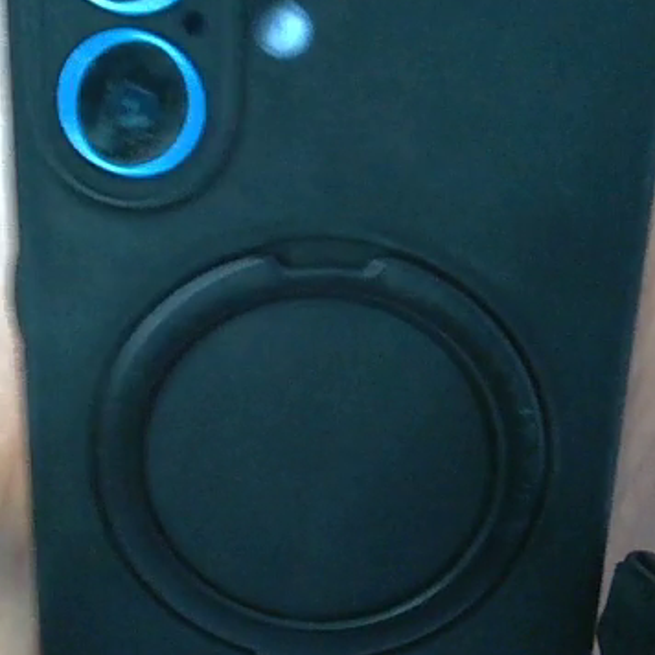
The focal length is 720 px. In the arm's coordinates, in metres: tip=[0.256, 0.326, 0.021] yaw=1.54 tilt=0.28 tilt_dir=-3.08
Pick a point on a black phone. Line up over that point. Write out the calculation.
Black phone: at (337, 131)
Going straight down, the gripper lands at: (260, 567)
Gap right in the image: about 0.009 m
Gap up in the image: about 0.056 m
Image right, in the arm's axes = (cos(yaw), sin(yaw)) = (cos(1.54), sin(1.54)) = (0.031, 1.000)
Image up, in the arm's axes = (-sin(yaw), cos(yaw)) = (-1.000, 0.031)
Move = gap right * image right + gap up * image up = 0.009 * (0.031, 1.000) + 0.056 * (-1.000, 0.031) = (-0.056, 0.011) m
New position = tip + move = (0.256, 0.326) + (-0.056, 0.011) = (0.200, 0.337) m
Distance to move = sqrt((-0.056)^2 + 0.011^2) = 0.057 m
Already lined up (within 0.02 m)? 0.057 >= 0.02, so no
